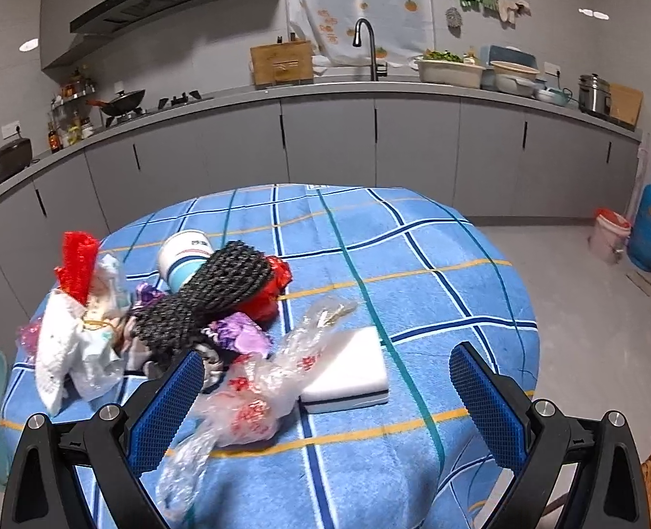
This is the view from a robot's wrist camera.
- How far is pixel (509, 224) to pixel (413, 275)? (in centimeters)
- 163.5 cm.
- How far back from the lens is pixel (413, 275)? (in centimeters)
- 29.7 cm.
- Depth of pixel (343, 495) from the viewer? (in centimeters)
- 12.9 cm.
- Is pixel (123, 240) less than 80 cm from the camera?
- Yes.
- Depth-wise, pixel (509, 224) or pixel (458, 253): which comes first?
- Pixel (458, 253).
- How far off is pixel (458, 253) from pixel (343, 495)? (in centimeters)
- 27.3 cm.
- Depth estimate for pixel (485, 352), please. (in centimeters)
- 21.1 cm.
